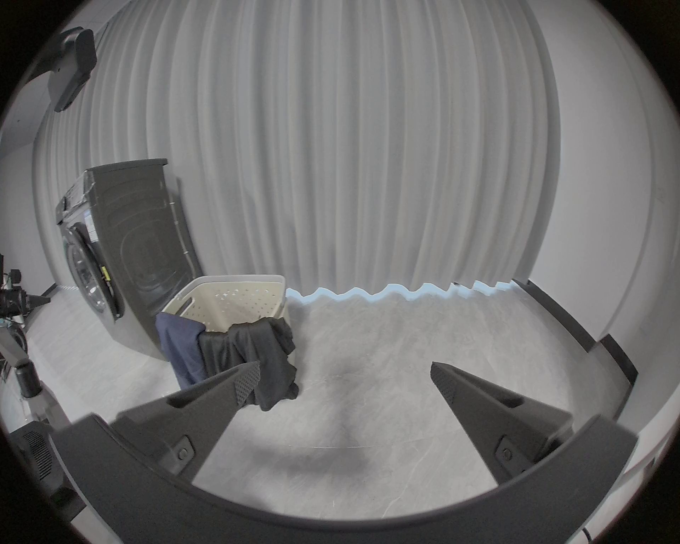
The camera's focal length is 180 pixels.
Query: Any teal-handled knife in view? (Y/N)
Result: N
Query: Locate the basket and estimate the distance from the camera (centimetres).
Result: column 226, row 293, 62.9 centimetres
